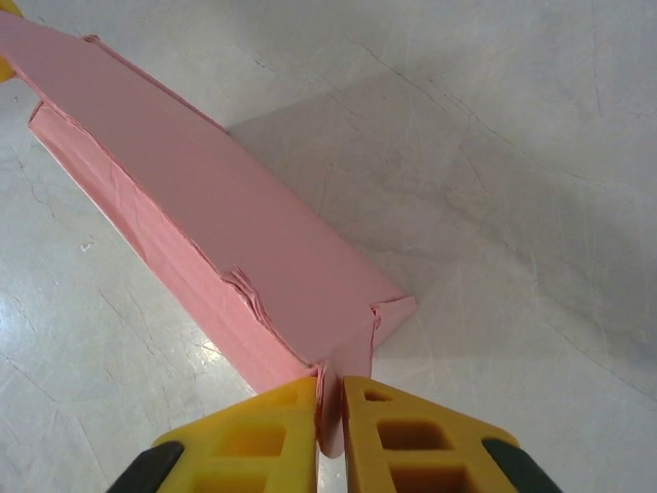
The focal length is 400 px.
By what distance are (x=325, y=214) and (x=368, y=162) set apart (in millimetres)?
36

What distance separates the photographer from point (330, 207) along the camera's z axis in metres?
0.222

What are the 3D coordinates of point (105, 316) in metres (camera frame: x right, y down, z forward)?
(-0.143, 0.045, 0.262)

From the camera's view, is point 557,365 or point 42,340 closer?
point 557,365

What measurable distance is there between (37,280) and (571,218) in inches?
13.13

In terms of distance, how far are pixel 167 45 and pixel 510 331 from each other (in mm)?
269

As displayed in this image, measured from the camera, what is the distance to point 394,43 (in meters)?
0.219

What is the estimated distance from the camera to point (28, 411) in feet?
0.903

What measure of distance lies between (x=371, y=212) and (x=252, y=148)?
82mm

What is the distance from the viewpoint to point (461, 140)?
204 mm

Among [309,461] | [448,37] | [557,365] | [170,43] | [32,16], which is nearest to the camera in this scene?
[309,461]

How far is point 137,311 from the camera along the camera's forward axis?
255mm

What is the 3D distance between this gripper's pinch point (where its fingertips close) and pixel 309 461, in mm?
33

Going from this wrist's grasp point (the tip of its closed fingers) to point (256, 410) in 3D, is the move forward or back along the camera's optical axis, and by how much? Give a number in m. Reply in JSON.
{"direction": "back", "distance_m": 0.018}

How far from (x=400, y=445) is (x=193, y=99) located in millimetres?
244

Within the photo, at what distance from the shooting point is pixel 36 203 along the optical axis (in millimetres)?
288

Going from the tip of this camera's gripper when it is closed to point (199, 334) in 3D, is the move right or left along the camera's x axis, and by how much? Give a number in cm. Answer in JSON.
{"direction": "left", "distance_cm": 7.5}

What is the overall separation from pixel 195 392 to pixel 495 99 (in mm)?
231

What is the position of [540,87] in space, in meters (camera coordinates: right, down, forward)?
(0.106, -0.078, 0.195)

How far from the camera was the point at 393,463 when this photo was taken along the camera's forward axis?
0.190ft

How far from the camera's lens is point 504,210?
19.5 cm

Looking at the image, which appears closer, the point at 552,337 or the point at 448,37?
the point at 552,337

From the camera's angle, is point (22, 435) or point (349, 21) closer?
point (349, 21)

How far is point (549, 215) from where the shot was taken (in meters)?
0.189

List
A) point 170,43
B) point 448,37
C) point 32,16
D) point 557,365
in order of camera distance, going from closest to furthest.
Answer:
point 557,365, point 448,37, point 170,43, point 32,16

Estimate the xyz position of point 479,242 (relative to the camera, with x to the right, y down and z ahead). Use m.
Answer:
(0.077, -0.002, 0.198)

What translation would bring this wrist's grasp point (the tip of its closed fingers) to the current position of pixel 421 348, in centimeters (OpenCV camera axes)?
(4.7, 1.5, 10.9)
